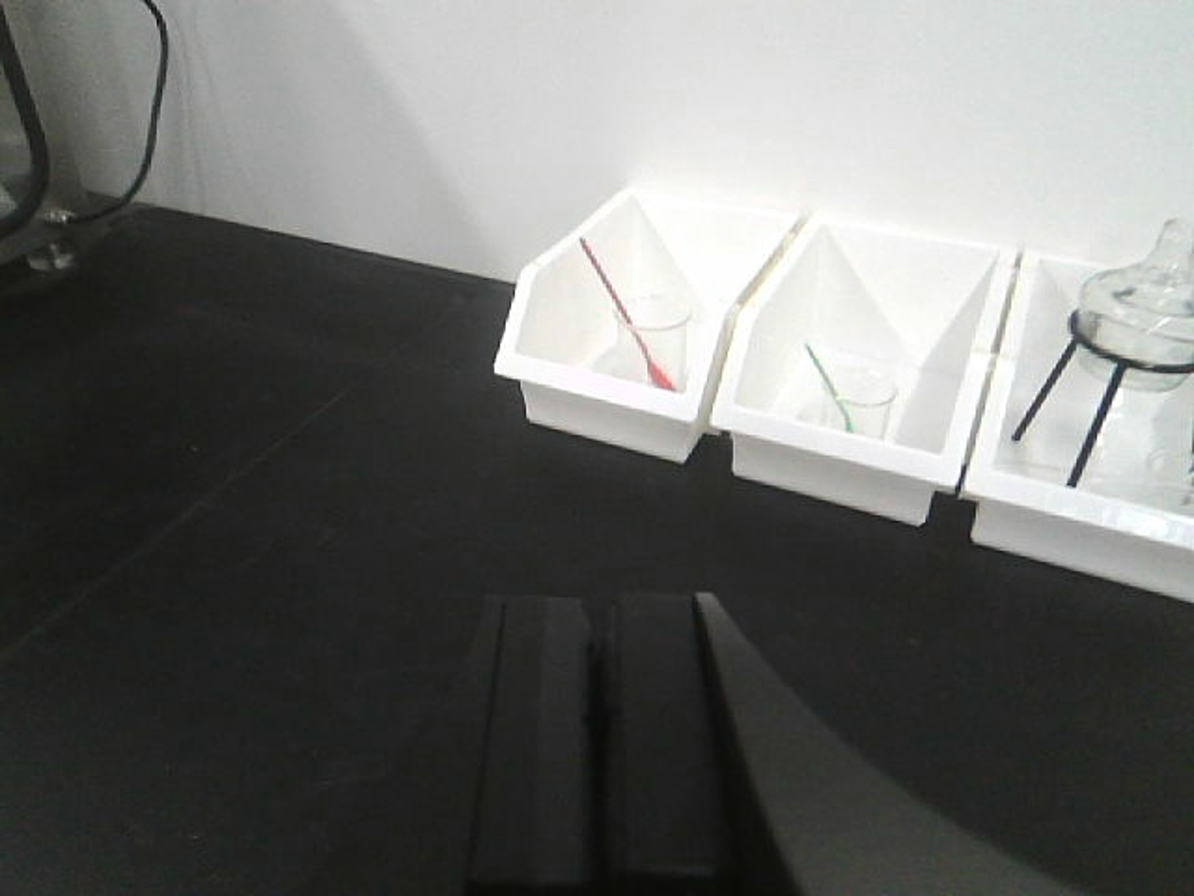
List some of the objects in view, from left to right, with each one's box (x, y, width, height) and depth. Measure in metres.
1. white plastic bin: [494, 190, 304, 273]; 0.690 m
2. clear glass beaker: [612, 293, 80, 99]; 0.688 m
3. white plastic bin: [713, 217, 302, 308]; 0.710 m
4. clear glass beaker: [819, 366, 78, 73]; 0.603 m
5. white plastic bin: [965, 254, 229, 345]; 0.502 m
6. clear glass jar: [1078, 218, 116, 174]; 0.519 m

